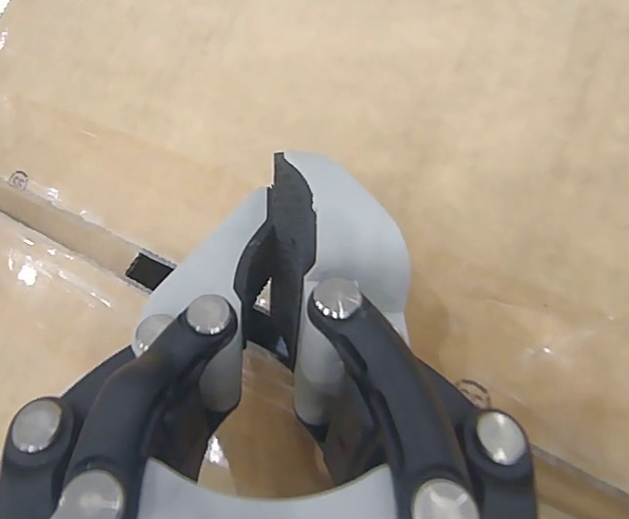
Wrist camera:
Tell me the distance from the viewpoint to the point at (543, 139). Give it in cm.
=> 11.4
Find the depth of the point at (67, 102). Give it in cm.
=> 16.0
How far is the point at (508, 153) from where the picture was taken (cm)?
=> 11.6
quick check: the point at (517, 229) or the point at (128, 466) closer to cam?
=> point at (128, 466)
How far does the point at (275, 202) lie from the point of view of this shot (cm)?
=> 11.3
